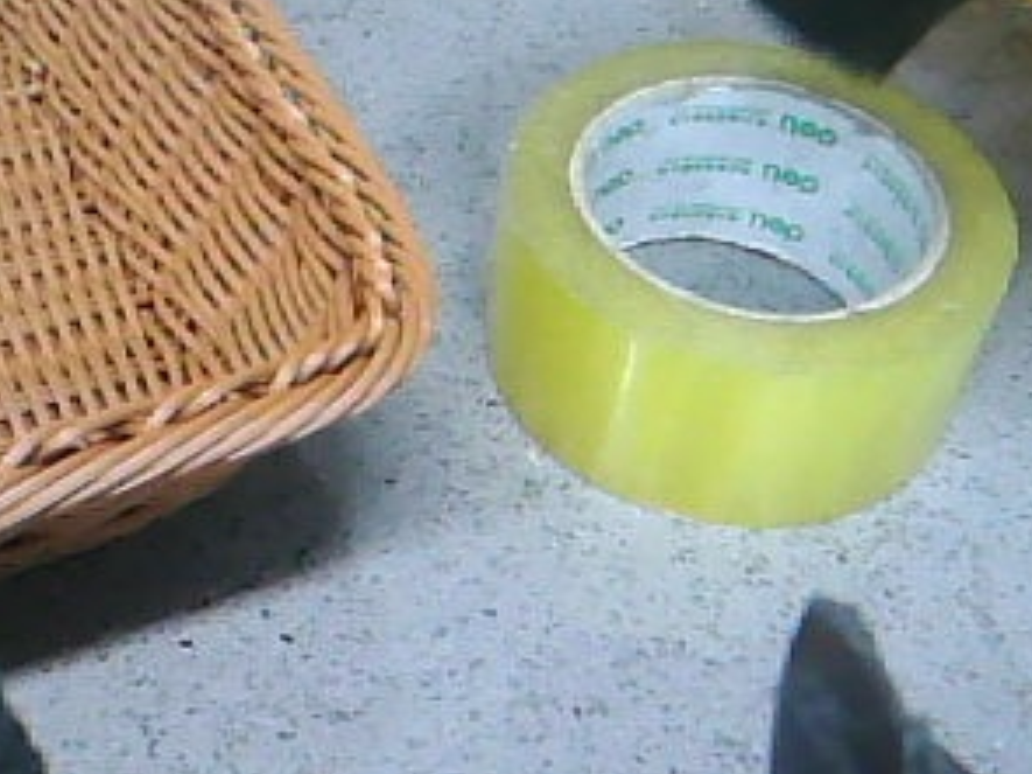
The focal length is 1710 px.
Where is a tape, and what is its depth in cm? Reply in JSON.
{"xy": [701, 408], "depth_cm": 34.2}
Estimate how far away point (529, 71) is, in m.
0.471
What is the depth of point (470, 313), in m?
0.403
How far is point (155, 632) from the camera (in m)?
0.335
